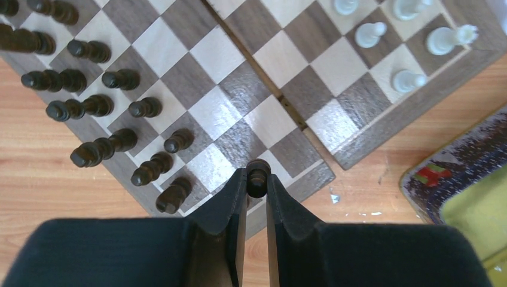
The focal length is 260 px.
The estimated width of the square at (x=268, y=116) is 2.8 cm.
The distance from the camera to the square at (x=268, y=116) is 19.3 cm.
